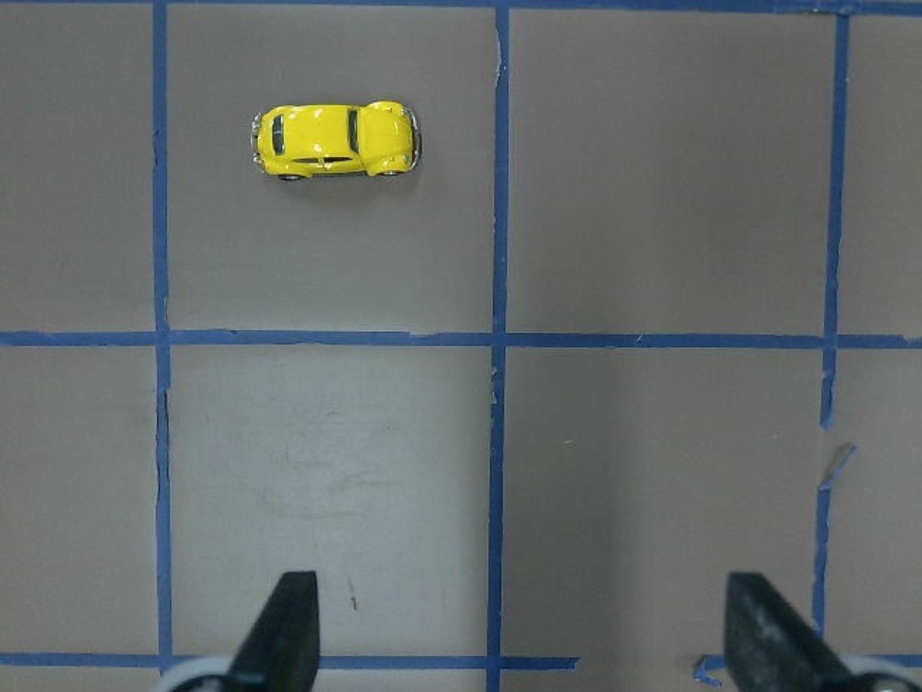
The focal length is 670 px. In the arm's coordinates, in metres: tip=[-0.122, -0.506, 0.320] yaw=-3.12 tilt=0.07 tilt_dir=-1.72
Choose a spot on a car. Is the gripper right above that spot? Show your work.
Car: at (298, 140)
Where the gripper would land: (477, 409)
Gap right in the picture ≈ -0.116 m
Gap up in the picture ≈ 0.185 m
Picture right, in the arm's axes = (cos(yaw), sin(yaw)) = (cos(-3.12), sin(-3.12)) = (-1.000, -0.022)
Picture up, in the arm's axes = (-sin(yaw), cos(yaw)) = (0.022, -1.000)
Move = gap right * picture right + gap up * picture up = -0.116 * (-1.000, -0.022) + 0.185 * (0.022, -1.000) = (0.120, -0.182) m
New position = tip + move = (-0.122, -0.506) + (0.120, -0.182) = (-0.002, -0.688) m
Length of the move = sqrt(0.120^2 + (-0.182)^2) = 0.218 m
Lined up (within 0.02 m)? 0.218 >= 0.02, so no
